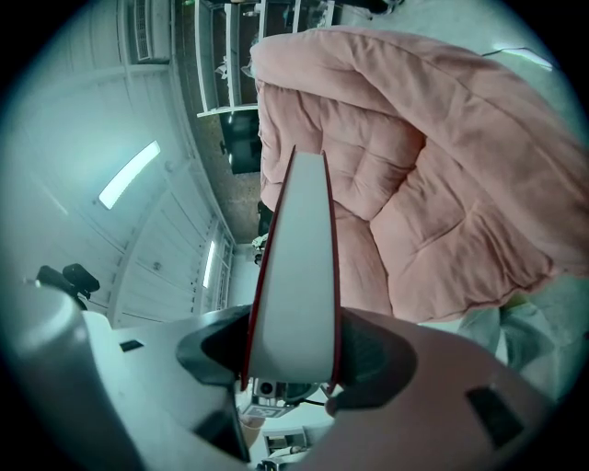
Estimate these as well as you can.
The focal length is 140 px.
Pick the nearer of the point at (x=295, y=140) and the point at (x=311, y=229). the point at (x=311, y=229)
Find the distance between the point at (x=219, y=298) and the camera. 369 cm
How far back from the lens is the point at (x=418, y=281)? 27 cm
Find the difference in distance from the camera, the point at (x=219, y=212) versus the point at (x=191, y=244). 99 cm
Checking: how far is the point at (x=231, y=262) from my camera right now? 455 cm
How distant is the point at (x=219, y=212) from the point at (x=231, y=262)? 182 cm
